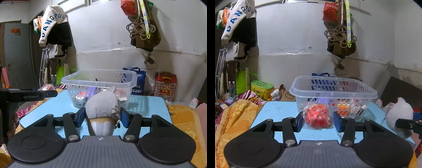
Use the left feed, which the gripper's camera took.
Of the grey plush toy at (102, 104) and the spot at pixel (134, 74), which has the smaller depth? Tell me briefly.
Looks like the grey plush toy at (102, 104).
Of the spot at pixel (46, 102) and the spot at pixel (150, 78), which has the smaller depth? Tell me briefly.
Looks like the spot at pixel (46, 102).
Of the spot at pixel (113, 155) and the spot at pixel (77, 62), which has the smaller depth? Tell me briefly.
Looks like the spot at pixel (113, 155).
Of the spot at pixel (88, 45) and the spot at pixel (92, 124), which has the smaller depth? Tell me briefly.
Looks like the spot at pixel (92, 124).
